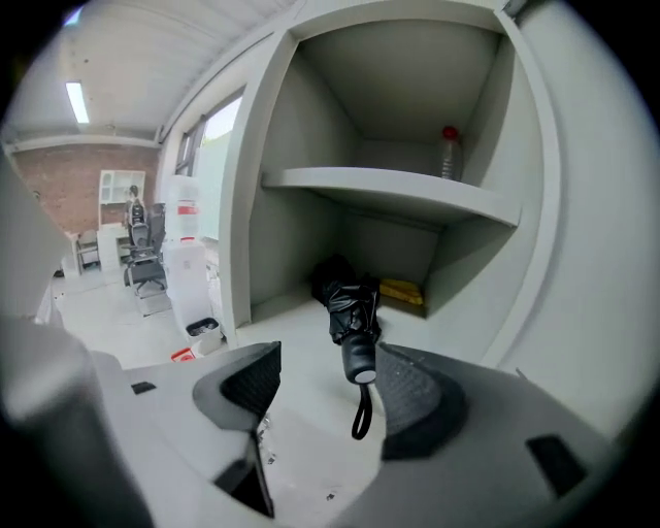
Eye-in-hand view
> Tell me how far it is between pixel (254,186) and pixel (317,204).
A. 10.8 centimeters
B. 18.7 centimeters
B
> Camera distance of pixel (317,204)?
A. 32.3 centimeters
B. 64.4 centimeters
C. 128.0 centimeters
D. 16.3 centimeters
A
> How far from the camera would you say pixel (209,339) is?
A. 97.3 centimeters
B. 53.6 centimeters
A
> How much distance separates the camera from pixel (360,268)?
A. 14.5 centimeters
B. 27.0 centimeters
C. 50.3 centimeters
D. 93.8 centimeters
C
